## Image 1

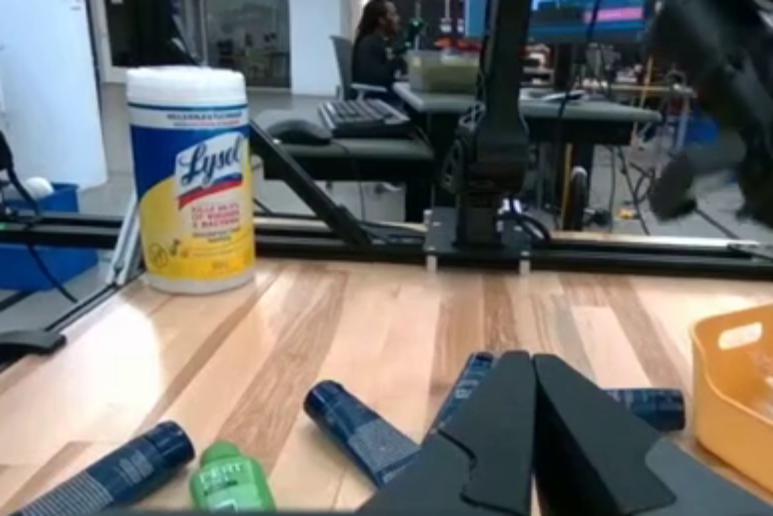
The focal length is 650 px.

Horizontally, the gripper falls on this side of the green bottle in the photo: right
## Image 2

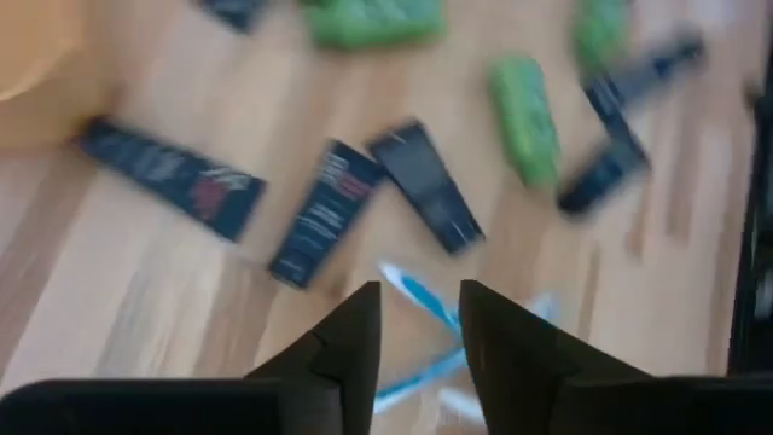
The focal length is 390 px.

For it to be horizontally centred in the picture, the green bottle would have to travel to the left.
